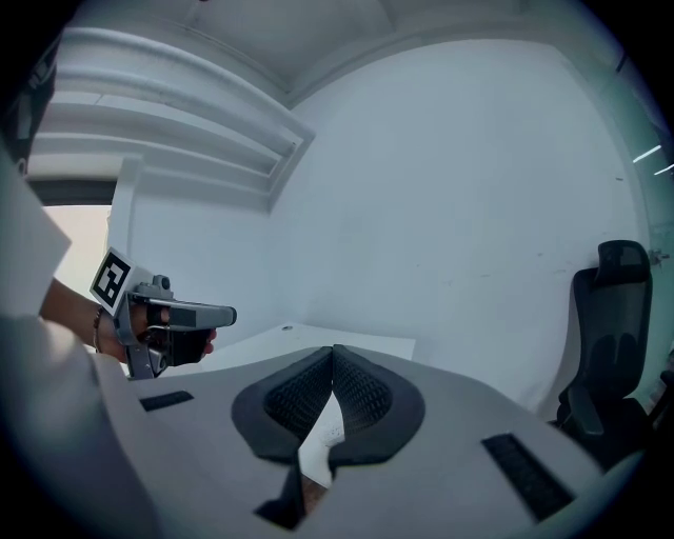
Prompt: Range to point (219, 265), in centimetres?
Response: 84.7 cm

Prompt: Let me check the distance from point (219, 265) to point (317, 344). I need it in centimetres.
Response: 74.4 cm

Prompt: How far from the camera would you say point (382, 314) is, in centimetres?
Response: 74.8 cm

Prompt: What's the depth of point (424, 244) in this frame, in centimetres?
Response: 63.0 cm

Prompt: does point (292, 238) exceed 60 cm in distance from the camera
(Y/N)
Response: Y

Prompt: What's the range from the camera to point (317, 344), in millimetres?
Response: 685 mm

